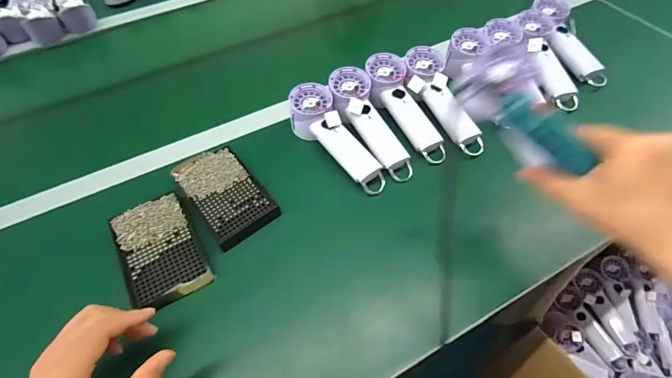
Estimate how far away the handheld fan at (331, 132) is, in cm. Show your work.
Endpoints: (298, 85), (375, 195)
Actual size ≈ 19.2 cm
Apparent size = sqrt((375 - 298)^2 + (195 - 85)^2) = 134 px
Focal length ≈ 360 px
Distance = focal length * actual size / apparent size = 360 * 19.2 / 134 = 51.6 cm
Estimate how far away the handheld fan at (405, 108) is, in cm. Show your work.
Endpoints: (375, 53), (432, 164)
Actual size ≈ 19.0 cm
Apparent size = sqrt((432 - 375)^2 + (164 - 53)^2) = 125 px
Distance = focal length * actual size / apparent size = 360 * 19.0 / 125 = 54.7 cm
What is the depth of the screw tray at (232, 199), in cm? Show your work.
Endpoints: (197, 155), (254, 233)
Actual size ≈ 13.0 cm
Apparent size = sqrt((254 - 197)^2 + (233 - 155)^2) = 97 px
Distance = focal length * actual size / apparent size = 360 * 13.0 / 97 = 48.2 cm
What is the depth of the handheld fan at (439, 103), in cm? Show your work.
Endpoints: (416, 46), (472, 156)
Actual size ≈ 18.9 cm
Apparent size = sqrt((472 - 416)^2 + (156 - 46)^2) = 123 px
Distance = focal length * actual size / apparent size = 360 * 18.9 / 123 = 55.3 cm
